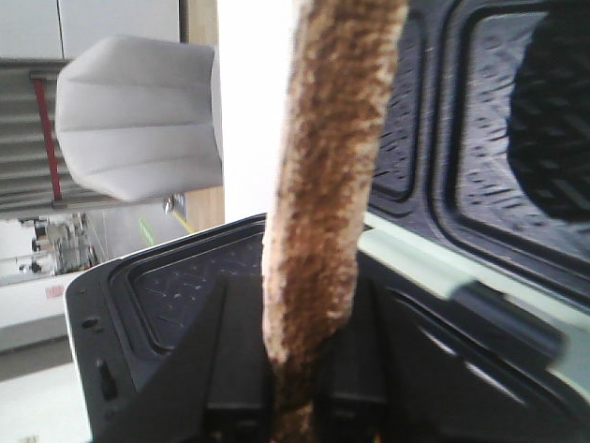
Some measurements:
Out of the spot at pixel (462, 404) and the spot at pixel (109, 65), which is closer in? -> spot at pixel (462, 404)
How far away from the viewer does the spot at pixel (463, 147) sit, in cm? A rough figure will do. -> 23
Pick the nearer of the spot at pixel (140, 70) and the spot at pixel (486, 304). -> spot at pixel (486, 304)
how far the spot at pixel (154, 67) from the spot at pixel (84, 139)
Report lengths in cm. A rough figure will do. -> 31
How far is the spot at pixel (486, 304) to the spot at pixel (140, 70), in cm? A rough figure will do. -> 133
